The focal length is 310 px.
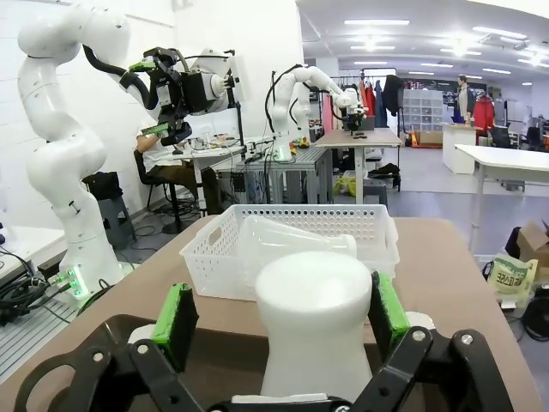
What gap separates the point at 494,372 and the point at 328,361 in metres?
0.07

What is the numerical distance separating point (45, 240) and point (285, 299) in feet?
3.71

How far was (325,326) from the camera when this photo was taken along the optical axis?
0.11m

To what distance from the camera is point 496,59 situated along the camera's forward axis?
4.54 m

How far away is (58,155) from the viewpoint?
548 millimetres

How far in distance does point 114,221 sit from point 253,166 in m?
1.44

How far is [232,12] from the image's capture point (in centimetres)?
372.2

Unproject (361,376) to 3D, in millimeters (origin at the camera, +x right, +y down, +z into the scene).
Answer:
(39, 73, 122)

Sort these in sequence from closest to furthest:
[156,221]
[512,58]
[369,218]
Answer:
[369,218] < [156,221] < [512,58]

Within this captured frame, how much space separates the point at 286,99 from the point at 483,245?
2.00 m

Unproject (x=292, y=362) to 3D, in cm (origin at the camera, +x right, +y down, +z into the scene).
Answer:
(0.7, 6.1, 11.7)

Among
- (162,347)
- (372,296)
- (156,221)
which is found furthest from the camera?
(156,221)

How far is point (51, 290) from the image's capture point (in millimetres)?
651

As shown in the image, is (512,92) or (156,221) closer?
(156,221)

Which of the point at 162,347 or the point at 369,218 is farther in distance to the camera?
the point at 369,218

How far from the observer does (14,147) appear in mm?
1872

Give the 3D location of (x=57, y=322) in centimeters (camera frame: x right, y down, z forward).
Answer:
(-50.6, 25.5, 56.8)

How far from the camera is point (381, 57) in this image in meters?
5.50

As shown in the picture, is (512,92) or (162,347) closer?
(162,347)

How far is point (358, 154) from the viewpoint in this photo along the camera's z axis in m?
2.16

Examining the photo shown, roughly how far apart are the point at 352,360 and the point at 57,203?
27.78 inches

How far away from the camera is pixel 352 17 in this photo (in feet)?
13.80

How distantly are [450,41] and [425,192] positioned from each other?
351.6 centimetres
